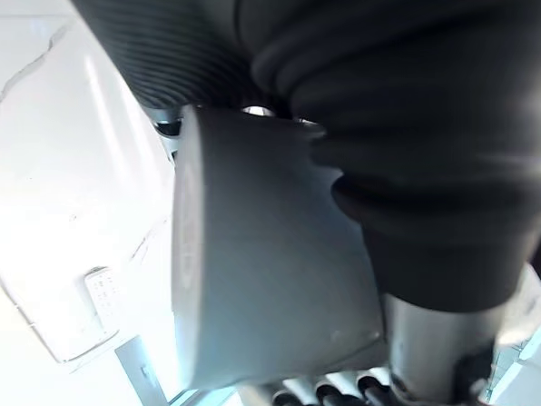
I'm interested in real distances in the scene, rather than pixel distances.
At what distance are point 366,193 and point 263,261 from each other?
0.096 feet

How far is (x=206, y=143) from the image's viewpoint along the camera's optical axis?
0.069m

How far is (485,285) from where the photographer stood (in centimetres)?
5.5

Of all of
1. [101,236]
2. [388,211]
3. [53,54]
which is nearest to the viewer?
[388,211]

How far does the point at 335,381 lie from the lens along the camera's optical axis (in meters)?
0.113

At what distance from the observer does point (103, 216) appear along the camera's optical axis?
0.713 meters

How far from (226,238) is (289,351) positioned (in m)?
0.035

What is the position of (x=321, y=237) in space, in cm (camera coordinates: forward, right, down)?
(7.2, 1.4, 0.9)

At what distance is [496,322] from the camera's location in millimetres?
61

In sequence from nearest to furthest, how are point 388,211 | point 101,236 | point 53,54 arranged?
1. point 388,211
2. point 53,54
3. point 101,236

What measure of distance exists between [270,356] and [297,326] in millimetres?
10

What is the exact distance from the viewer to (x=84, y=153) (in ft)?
2.067

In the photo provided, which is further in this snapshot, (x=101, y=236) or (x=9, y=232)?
(x=101, y=236)

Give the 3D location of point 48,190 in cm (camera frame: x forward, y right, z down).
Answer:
(61.4, -47.8, -2.8)

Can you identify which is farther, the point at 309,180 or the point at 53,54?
the point at 53,54

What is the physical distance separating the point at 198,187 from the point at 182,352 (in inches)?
1.59

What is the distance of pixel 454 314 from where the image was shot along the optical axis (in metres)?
0.059

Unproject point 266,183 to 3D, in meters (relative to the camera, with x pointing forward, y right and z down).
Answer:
(0.071, -0.001, -0.005)

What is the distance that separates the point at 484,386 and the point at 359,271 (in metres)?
0.043

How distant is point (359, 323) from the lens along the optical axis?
0.074 m

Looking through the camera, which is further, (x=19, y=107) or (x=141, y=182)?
(x=141, y=182)

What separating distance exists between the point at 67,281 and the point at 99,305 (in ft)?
0.372

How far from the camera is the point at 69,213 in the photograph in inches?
26.02
